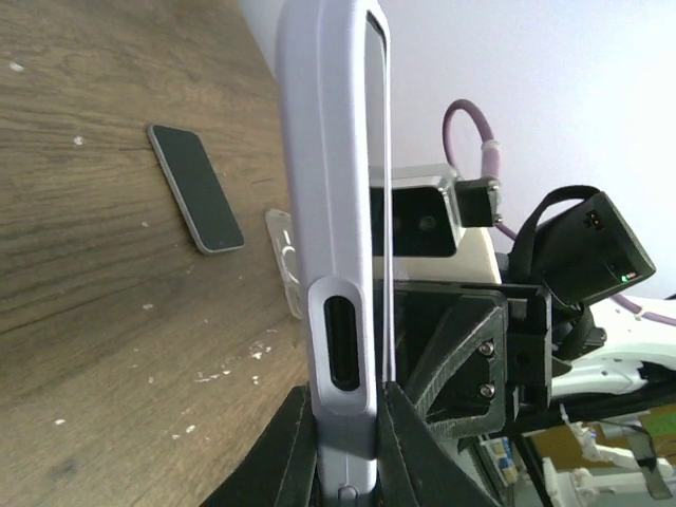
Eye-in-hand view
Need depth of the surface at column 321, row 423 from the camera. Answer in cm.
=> 7.2
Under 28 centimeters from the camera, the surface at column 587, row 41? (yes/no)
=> no
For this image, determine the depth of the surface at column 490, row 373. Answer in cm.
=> 19.4
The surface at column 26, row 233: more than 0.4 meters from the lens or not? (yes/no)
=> no
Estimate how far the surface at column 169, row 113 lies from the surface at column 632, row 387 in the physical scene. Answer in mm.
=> 605
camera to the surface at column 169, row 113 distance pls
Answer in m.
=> 0.460
